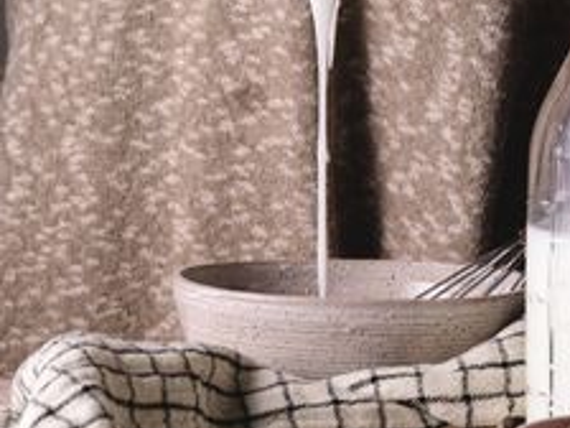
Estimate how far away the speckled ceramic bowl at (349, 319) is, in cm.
149.6
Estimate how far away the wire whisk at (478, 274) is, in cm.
161.0
